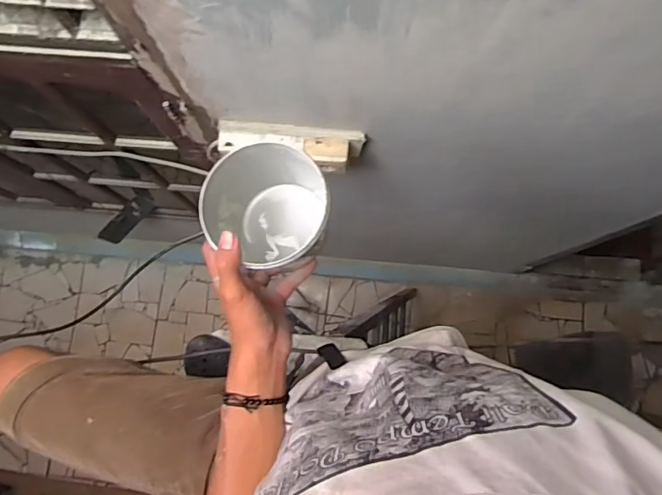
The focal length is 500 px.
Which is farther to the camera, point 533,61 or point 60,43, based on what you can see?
point 60,43

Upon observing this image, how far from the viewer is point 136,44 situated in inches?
29.95

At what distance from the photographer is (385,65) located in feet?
2.49

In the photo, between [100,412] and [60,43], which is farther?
[60,43]

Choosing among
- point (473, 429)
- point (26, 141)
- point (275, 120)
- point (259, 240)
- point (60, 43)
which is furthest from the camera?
point (26, 141)

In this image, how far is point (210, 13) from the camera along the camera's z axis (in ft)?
2.19

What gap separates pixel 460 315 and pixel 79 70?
231.7 cm

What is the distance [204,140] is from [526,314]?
2169 mm

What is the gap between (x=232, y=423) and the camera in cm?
47.2

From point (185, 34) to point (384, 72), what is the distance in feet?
1.00

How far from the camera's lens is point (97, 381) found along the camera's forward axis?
648mm

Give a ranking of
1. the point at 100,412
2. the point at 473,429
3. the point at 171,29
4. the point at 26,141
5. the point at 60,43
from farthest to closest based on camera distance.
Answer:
the point at 26,141, the point at 60,43, the point at 171,29, the point at 100,412, the point at 473,429

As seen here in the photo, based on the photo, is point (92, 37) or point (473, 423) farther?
point (92, 37)

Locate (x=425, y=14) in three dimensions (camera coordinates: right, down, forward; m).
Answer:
(0.120, -0.297, 0.632)

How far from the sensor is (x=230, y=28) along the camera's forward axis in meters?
0.69

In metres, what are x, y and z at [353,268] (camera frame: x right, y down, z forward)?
(0.121, 0.113, 2.707)

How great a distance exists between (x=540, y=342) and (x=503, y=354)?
0.21 meters

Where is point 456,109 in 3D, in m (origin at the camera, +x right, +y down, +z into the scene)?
(0.221, -0.245, 0.878)

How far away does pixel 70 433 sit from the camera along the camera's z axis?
0.63m

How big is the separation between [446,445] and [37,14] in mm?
857

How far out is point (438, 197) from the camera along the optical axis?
177.3cm

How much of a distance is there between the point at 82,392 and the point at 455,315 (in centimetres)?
236.1

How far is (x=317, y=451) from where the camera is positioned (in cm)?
33.3
